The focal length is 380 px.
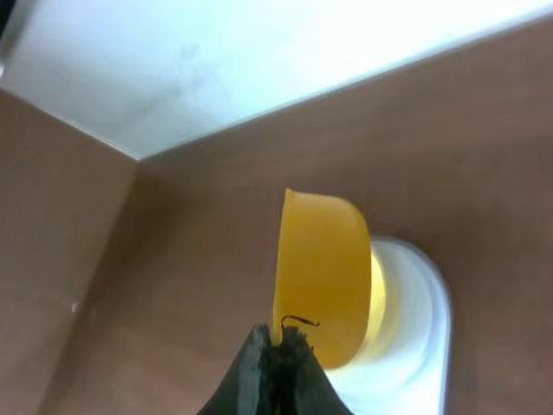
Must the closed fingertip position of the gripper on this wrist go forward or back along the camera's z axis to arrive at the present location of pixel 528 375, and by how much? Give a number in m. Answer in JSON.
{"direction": "forward", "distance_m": 0.176}

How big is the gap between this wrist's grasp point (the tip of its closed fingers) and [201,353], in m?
0.485

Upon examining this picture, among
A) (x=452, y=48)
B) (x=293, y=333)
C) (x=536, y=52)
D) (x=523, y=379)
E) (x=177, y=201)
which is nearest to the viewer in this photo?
(x=293, y=333)

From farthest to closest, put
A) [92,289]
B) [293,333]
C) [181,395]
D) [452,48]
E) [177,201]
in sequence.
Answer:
[92,289] > [177,201] > [181,395] > [452,48] > [293,333]

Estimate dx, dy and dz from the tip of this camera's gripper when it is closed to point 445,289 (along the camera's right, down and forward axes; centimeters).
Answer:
(14.5, 3.7, 22.6)

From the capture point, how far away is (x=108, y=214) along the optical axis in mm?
980

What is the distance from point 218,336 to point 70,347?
526mm

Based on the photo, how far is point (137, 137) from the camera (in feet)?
3.029

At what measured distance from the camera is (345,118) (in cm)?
52.5

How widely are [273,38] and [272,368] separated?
1.694ft

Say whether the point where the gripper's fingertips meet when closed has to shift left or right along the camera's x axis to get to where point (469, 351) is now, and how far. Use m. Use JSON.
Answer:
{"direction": "right", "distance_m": 0.158}

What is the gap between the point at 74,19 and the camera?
1.916 ft

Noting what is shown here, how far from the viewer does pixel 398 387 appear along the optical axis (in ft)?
1.007

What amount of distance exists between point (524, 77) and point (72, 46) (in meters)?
0.685

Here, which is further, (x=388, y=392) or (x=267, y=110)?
(x=267, y=110)

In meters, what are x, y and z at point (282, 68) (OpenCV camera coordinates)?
(0.010, -0.212, 0.571)

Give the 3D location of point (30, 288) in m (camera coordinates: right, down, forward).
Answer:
(-0.567, 0.187, 0.861)

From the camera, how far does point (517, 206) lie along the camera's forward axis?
32.3 centimetres

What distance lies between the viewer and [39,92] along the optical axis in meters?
0.839

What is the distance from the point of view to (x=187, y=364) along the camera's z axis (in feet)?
1.784

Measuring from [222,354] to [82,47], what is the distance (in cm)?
56.3

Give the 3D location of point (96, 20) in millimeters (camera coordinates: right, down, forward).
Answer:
(-278, -288, 574)

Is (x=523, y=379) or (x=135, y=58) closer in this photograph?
(x=523, y=379)

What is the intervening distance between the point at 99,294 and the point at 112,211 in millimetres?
230

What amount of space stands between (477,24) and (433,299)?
320 mm

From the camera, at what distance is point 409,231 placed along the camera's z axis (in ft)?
1.264

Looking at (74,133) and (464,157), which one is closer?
(464,157)
